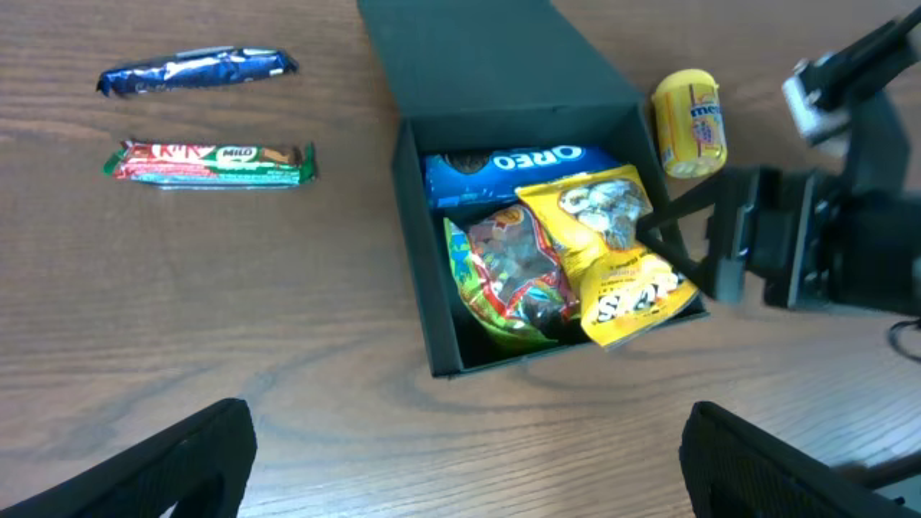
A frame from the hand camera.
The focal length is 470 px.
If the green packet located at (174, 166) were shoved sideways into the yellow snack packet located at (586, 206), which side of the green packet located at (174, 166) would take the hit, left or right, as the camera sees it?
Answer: Right.
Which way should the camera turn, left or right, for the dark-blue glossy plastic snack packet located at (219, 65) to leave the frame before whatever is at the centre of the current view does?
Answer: Right.
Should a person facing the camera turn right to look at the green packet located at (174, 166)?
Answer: Yes.
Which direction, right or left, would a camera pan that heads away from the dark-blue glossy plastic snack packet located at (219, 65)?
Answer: Right.
